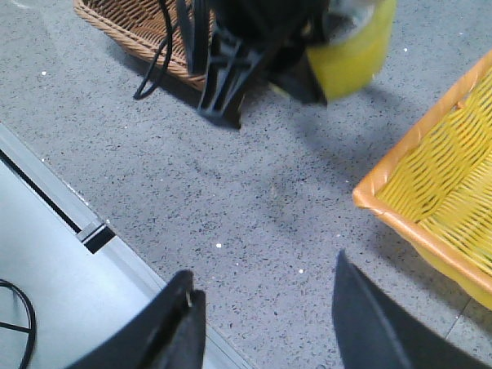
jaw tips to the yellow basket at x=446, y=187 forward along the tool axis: 21.3 centimetres
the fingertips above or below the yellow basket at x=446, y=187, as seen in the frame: below
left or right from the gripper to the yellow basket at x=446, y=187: right
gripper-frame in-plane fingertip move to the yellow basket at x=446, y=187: 14.9 centimetres to the right, 4.6 centimetres down
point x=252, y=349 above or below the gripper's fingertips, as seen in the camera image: below
